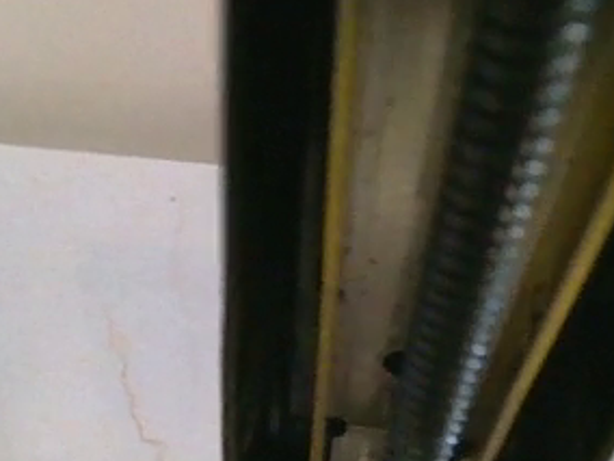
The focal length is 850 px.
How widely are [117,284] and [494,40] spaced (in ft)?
1.593

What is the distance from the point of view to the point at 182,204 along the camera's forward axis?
23.12 inches

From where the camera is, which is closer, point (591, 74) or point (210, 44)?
point (591, 74)

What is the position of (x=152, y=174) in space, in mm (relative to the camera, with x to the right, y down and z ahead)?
(-111, -39, 621)

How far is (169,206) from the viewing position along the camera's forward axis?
584 mm

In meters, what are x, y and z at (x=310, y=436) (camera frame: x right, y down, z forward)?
(0.000, 0.016, 0.065)

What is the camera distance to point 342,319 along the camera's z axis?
5.7 centimetres

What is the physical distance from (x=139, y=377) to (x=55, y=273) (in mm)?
112

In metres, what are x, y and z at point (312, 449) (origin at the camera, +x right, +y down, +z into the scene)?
(0.000, 0.017, 0.065)

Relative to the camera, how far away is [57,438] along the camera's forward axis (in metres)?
0.405

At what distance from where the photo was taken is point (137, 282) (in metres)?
0.510

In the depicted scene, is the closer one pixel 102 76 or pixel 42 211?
pixel 42 211

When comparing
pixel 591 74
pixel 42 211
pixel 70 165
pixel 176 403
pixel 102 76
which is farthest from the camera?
pixel 102 76

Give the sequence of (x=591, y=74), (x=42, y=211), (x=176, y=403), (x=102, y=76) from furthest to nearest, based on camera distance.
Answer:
(x=102, y=76) → (x=42, y=211) → (x=176, y=403) → (x=591, y=74)

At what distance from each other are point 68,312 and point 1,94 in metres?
0.285

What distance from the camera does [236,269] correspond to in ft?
0.178

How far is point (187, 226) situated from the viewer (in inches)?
22.18

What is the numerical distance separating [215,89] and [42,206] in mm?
164

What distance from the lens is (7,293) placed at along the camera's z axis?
50.0 centimetres

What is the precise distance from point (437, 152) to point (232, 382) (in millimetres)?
23

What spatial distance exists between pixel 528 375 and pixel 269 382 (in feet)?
0.061

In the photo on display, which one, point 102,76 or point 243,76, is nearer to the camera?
point 243,76

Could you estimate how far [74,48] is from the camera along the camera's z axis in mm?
667
